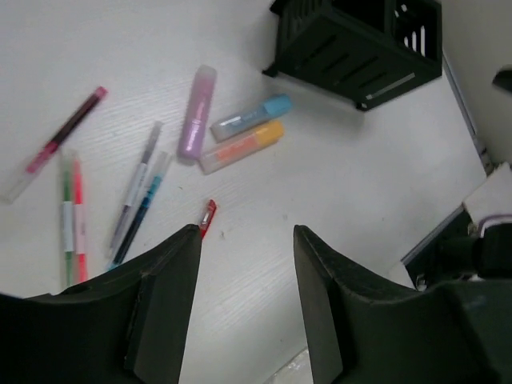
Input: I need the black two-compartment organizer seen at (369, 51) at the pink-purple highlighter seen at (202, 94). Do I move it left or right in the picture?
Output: Left.
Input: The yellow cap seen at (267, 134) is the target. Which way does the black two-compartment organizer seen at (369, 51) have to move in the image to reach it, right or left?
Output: Left.
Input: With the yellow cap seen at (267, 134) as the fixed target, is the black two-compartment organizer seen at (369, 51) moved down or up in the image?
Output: Down.
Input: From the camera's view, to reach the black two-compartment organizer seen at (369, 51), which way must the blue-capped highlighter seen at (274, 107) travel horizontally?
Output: Right.
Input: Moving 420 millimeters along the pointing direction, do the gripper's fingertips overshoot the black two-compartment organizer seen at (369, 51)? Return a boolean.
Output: True
